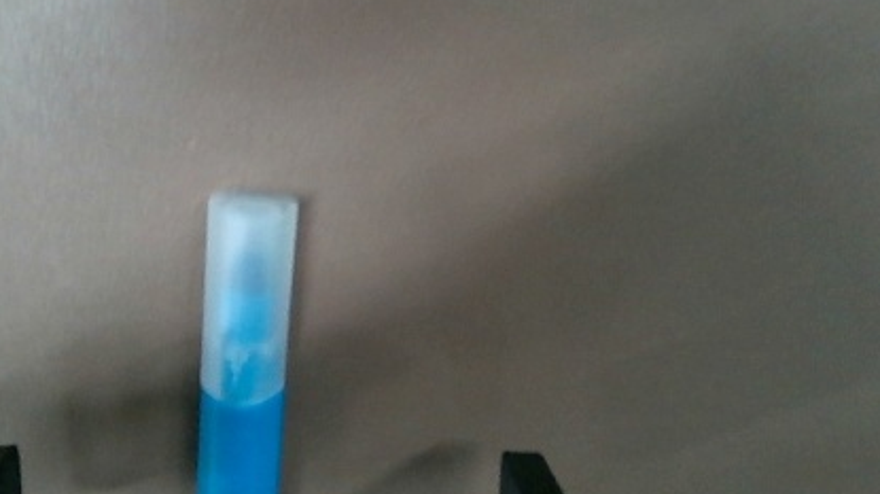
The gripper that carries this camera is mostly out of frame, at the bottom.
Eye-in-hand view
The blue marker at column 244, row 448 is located 0.016 m from the end effector's fingertips.
